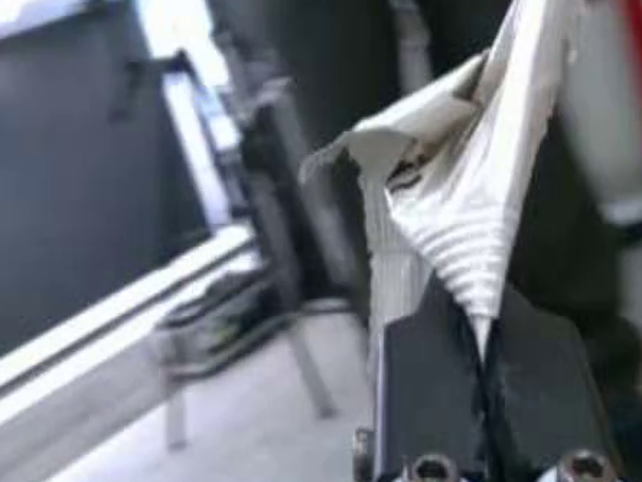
The surface at column 248, row 481 or the surface at column 323, row 108: which one is farther away from the camera? The surface at column 248, row 481
What distance separates the surface at column 423, row 54 from the camera? Around 88.6 cm
Relative to the camera, is the surface at column 309, row 57 farther off than the surface at column 333, row 391? Return a boolean. False
In the actual world, the surface at column 323, row 108 is how far from the surface at column 248, row 481? Around 99.6 cm
How long would a straight line from the surface at column 309, row 57 to the surface at column 333, row 391 be? Around 117.3 cm
